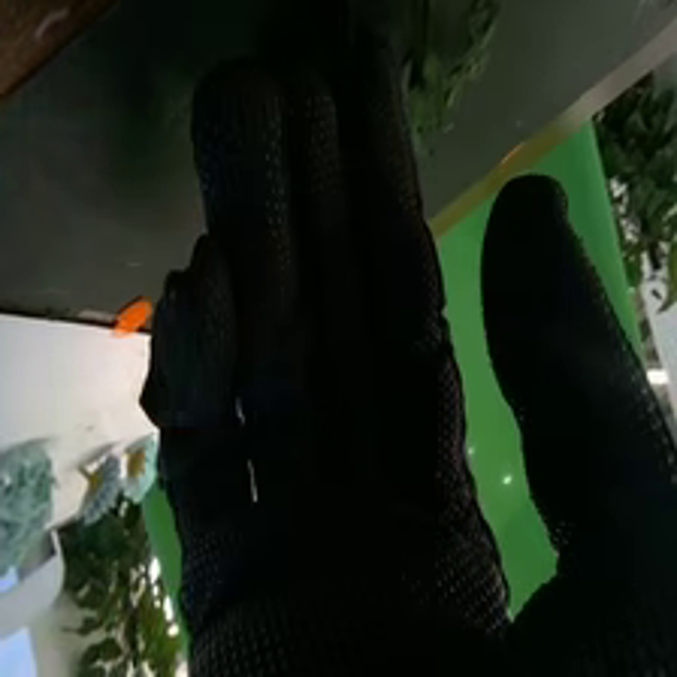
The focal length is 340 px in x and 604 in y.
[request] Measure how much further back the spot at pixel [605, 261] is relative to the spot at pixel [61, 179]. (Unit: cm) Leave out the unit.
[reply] 116.8
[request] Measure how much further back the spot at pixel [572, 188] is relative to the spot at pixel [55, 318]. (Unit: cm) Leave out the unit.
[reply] 113.9
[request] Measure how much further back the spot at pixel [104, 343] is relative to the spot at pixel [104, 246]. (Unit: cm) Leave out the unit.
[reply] 4.6
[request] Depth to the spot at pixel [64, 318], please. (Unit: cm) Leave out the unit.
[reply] 13.1
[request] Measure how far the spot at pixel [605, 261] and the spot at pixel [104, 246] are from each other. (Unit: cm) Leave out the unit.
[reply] 156.6
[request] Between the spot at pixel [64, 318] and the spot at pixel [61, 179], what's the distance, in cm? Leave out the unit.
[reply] 5.7
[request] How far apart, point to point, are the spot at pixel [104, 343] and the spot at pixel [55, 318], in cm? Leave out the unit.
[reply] 3.3
